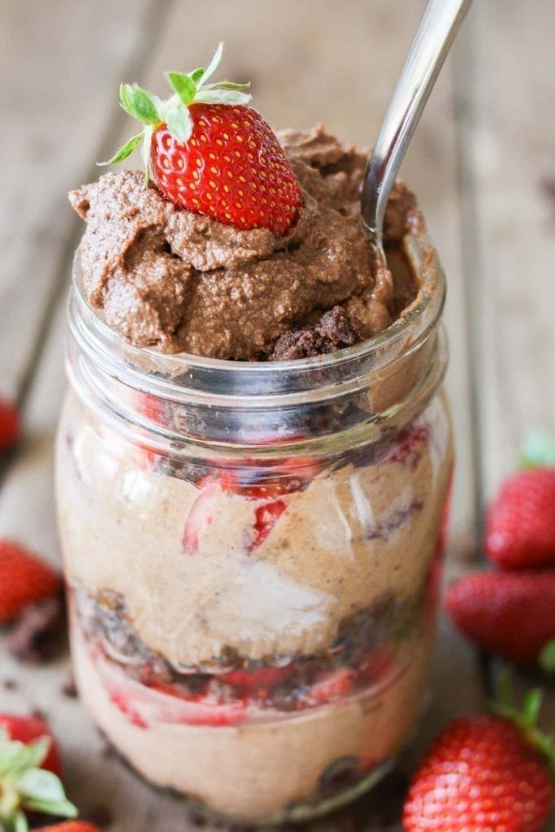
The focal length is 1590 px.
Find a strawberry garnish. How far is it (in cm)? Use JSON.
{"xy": [213, 152], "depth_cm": 31.3}
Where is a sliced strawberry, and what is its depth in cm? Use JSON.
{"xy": [200, 515], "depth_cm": 32.9}
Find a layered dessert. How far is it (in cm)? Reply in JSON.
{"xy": [255, 533], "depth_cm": 32.8}
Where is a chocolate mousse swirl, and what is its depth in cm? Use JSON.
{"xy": [242, 268], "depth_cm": 31.5}
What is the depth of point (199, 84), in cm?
31.4
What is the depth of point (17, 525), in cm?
45.1
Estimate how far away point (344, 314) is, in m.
0.322
